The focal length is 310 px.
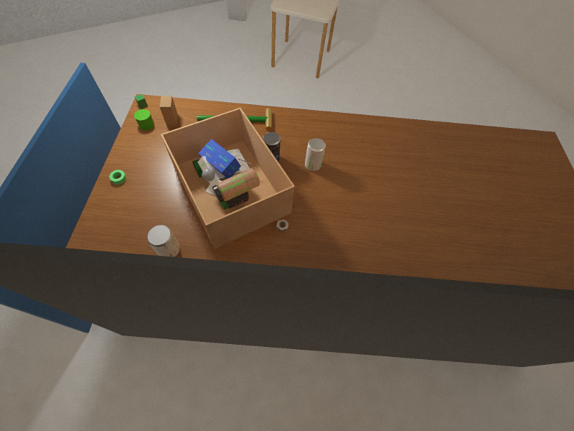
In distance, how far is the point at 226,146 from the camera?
1.271 meters

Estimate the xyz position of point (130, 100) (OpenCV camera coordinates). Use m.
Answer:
(-1.148, -0.838, 2.273)

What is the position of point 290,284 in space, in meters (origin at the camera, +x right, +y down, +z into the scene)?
(0.007, 0.139, 0.631)

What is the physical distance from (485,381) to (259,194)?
1.392 meters

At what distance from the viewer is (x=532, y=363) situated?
1.373 meters

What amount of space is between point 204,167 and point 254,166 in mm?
222

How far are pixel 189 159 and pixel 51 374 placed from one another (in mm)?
1158

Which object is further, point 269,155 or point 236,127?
point 236,127

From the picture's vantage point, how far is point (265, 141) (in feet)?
3.739

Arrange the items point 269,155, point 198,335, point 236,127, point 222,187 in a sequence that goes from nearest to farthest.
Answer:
point 222,187, point 269,155, point 236,127, point 198,335

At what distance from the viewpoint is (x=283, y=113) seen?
1389 mm

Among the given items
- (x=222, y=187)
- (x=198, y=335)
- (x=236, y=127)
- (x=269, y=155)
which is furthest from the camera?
(x=198, y=335)

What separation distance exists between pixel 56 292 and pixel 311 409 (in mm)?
1121

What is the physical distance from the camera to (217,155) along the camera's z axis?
3.498ft

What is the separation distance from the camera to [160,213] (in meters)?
1.104

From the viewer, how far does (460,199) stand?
1209 mm

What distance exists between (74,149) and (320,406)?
1523mm

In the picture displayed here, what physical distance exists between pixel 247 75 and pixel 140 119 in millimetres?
1466

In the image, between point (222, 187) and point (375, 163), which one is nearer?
point (222, 187)

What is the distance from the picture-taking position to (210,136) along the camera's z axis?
1184 millimetres

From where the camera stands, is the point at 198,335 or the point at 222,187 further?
the point at 198,335

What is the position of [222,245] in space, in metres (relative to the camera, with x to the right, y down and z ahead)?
(-0.221, 0.101, 1.055)

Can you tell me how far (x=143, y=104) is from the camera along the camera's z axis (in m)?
1.347
